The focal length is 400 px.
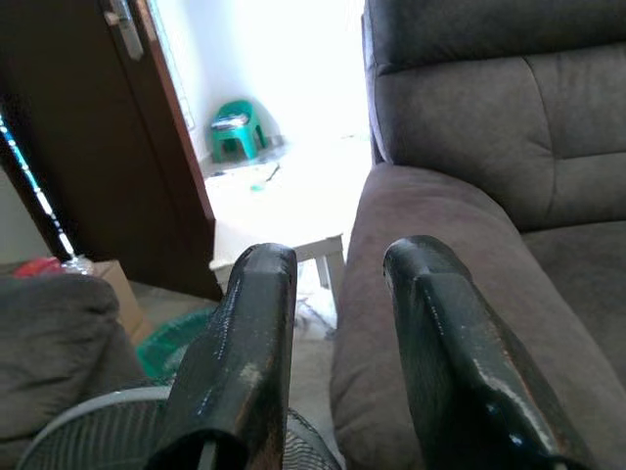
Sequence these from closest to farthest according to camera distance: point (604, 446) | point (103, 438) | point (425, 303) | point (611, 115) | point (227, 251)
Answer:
point (425, 303) → point (604, 446) → point (103, 438) → point (611, 115) → point (227, 251)

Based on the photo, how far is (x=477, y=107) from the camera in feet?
2.37

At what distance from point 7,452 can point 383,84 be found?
0.80 meters

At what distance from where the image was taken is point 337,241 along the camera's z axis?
101.8 centimetres

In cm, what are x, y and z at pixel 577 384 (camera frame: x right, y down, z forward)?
(21.0, 12.1, 31.9)

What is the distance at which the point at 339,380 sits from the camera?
36.5 centimetres

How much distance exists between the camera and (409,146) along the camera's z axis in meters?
0.77

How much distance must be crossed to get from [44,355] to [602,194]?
0.93 metres

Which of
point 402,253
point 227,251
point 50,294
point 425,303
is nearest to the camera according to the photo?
point 425,303

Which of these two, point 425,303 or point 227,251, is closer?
point 425,303

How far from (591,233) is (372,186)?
0.40 meters

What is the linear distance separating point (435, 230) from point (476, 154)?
0.28 m

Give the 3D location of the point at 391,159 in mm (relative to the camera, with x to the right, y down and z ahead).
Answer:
(152, -152, 810)

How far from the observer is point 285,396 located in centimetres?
7.1

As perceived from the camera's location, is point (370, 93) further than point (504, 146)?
Yes

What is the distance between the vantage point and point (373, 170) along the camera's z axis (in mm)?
849

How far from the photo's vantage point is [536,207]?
0.74 m

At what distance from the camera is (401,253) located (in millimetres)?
97

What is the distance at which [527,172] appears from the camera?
0.73 m

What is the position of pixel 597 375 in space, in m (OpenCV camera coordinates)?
(0.242, 0.122, 0.341)

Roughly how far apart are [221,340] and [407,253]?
5.1 cm

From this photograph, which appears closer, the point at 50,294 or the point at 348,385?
the point at 348,385

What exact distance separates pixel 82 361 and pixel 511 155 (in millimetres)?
769
